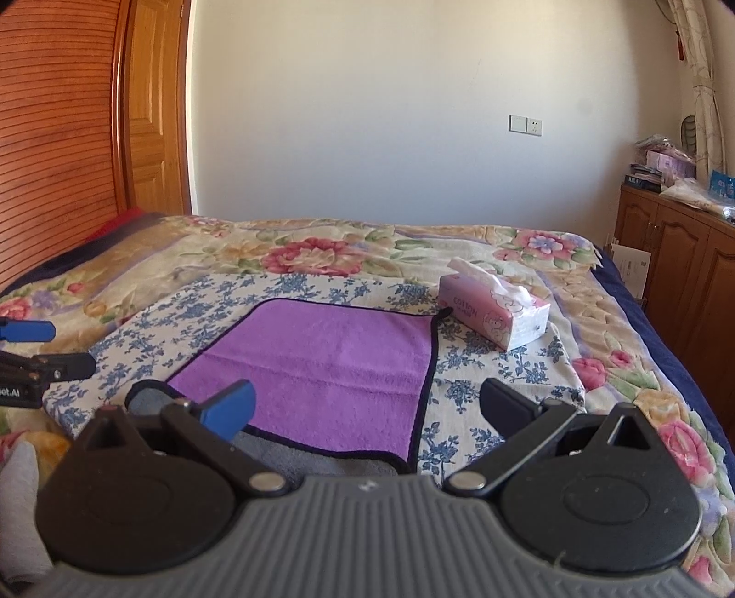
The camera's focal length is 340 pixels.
- So how far away from us is the spot at (624,301) in this picture?
a) 0.62 m
b) 1.22 m
- a) 0.62 m
- How far does the camera sit from the spot at (211,228)?
a) 0.64 m
b) 1.04 m
c) 0.25 m
d) 0.40 m
- b) 1.04 m
- Please determine how far apart the spot at (426,127) and the spot at (438,208) are.
a) 1.53 m
b) 0.43 m
c) 0.81 m
d) 0.23 m
- b) 0.43 m
- How far away from the viewer does the spot at (426,127) sit?
a) 2.70 m
b) 1.54 m
- b) 1.54 m
- Please compare the spot at (350,85) and the spot at (156,444) and say which is nearer to the camera.
a) the spot at (350,85)
b) the spot at (156,444)
- b) the spot at (156,444)
- How far into the scene is the spot at (630,217), counting from the camera?
a) 1.32 m
b) 2.23 m
c) 0.79 m
d) 3.75 m
- a) 1.32 m
- The spot at (438,208) is how far from the camera?
a) 2.88 m
b) 1.71 m
- b) 1.71 m
